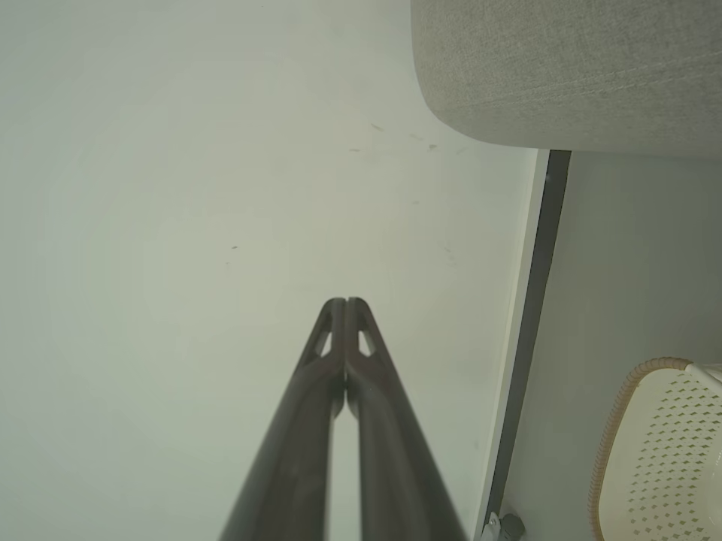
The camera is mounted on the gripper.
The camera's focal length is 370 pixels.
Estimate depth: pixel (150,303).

0.653 metres.

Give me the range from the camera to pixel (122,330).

0.661 metres.

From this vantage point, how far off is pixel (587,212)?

0.640 metres.

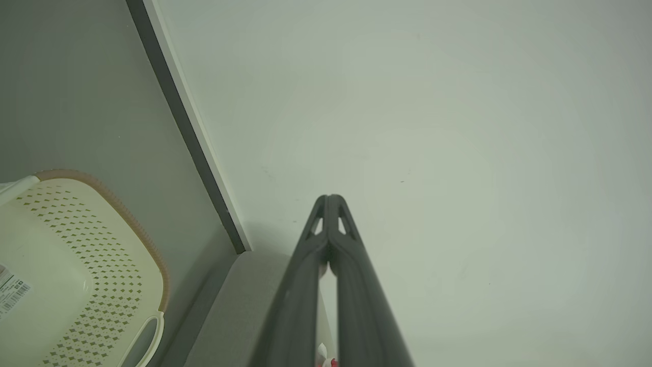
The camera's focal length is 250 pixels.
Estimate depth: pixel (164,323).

0.603 metres.

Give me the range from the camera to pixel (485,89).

0.552 metres.

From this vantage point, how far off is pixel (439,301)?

0.921 metres.

